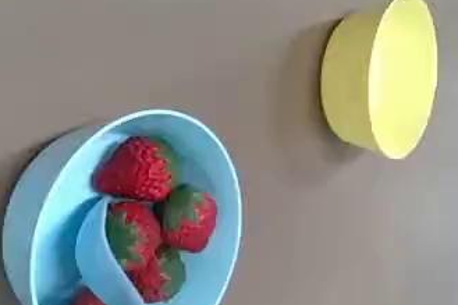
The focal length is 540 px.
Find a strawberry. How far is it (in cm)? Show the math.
Pixel: (139, 169)
Opposite edges: (103, 161), (173, 173)
Span in the image = sqrt((173 - 103)**2 + (173 - 161)**2) = 71 px
True span ~ 3.3 cm
Depth = focal length * true span / span in the image = 540 * 3.3 / 71 = 25.1 cm
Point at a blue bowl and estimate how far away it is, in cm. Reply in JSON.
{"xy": [34, 245], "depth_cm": 19.2}
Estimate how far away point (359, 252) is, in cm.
49.3
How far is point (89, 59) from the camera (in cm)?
25.2
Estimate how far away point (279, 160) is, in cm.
37.7
